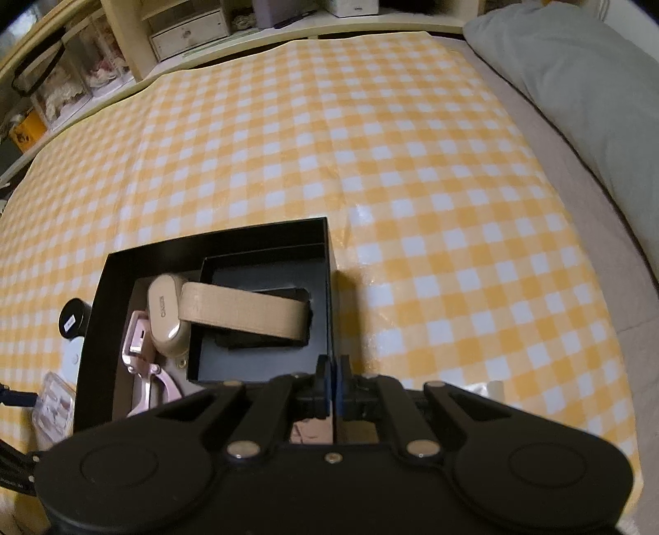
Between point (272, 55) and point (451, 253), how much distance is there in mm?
450

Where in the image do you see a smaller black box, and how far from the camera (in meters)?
(263,350), 0.193 meters

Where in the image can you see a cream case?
[164, 319]

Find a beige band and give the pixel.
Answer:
(246, 310)

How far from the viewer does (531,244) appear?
0.235 metres

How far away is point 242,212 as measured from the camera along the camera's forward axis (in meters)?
0.283

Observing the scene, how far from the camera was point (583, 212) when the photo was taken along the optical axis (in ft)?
0.818

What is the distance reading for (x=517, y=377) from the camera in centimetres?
19.0

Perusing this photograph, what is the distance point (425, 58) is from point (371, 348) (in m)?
0.455

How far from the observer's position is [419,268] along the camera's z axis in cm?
23.9

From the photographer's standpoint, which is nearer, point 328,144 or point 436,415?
point 436,415

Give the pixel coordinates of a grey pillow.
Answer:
(577, 95)

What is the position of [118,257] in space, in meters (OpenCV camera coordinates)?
(-0.186, -0.023, 0.213)

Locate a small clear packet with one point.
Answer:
(489, 387)

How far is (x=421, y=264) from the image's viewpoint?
24.1 centimetres

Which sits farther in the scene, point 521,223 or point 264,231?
point 521,223

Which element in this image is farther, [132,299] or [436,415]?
[132,299]

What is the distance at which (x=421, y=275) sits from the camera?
0.237 m

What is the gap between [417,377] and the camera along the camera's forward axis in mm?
204

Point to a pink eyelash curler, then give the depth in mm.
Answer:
(142, 370), 197 mm

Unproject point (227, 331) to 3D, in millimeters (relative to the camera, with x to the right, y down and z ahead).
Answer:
(-73, 33, 199)

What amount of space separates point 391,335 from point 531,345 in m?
0.117

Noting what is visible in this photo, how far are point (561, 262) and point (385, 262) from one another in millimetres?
173
